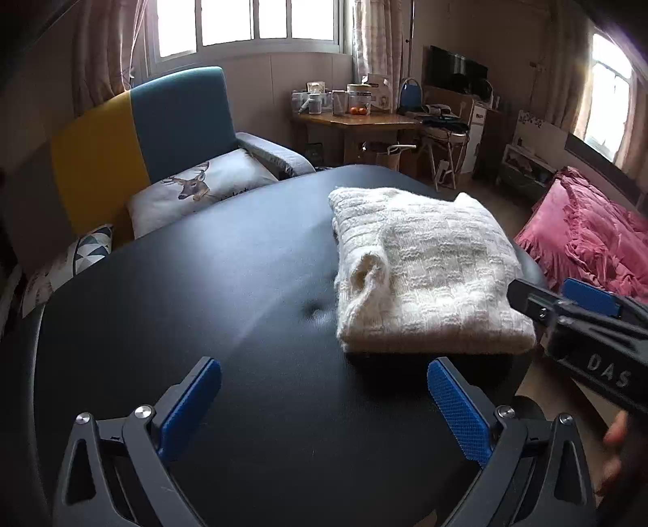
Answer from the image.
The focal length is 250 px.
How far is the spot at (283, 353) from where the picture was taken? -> 24.0 cm
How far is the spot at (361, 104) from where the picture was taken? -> 100.8 cm
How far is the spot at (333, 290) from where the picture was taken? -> 29.4 cm
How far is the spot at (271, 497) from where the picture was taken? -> 14.5 cm
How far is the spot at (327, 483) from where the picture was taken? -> 15.6 cm
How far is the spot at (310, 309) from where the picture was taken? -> 27.6 cm
